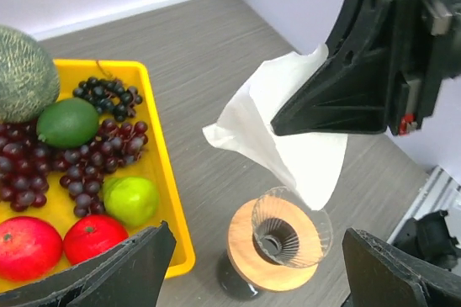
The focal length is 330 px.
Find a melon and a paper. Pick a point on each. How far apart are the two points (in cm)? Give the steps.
Melon: pixel (26, 77), depth: about 40.2 cm
Paper: pixel (305, 161), depth: about 24.3 cm
Gap across the image: about 34.4 cm
Depth gap = 40.2 - 24.3 = 15.9 cm
Straight-line distance = sqrt(gap across the image^2 + depth gap^2) = sqrt(34.4^2 + 15.9^2) = 37.9 cm
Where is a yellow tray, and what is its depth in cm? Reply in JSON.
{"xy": [154, 166], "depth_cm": 52.9}
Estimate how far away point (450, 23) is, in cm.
15.0
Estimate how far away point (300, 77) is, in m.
0.21
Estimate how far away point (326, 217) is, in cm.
37.8
